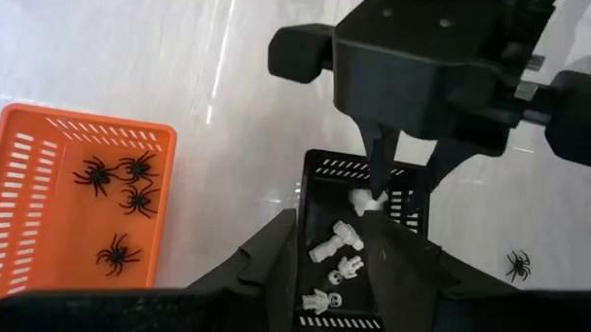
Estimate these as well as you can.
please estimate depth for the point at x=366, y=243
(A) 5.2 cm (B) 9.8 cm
(B)
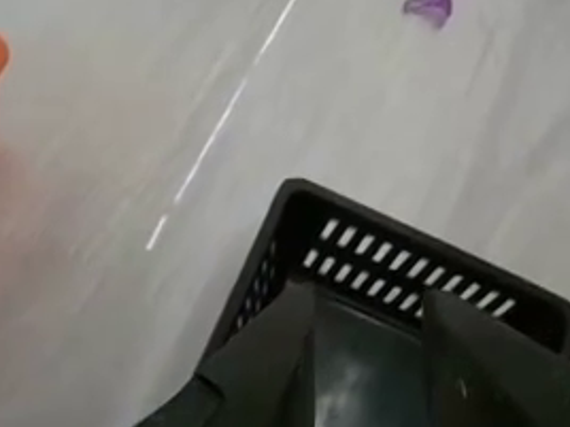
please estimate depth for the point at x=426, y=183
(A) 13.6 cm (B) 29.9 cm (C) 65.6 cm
(B)
